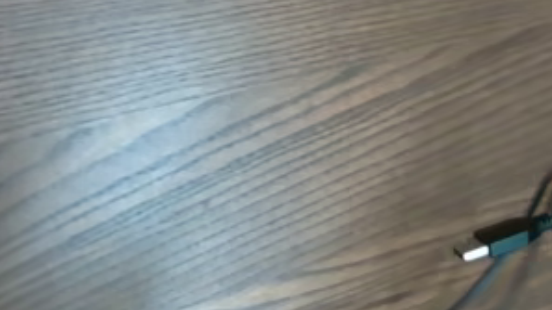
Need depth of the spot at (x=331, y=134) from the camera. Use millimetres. 405 millimetres
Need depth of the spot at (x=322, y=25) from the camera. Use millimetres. 412 millimetres
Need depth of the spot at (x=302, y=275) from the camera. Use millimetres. 386 millimetres
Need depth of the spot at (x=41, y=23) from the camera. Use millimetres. 351 millimetres
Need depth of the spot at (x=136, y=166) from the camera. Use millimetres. 359 millimetres
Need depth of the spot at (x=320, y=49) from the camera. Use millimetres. 409 millimetres
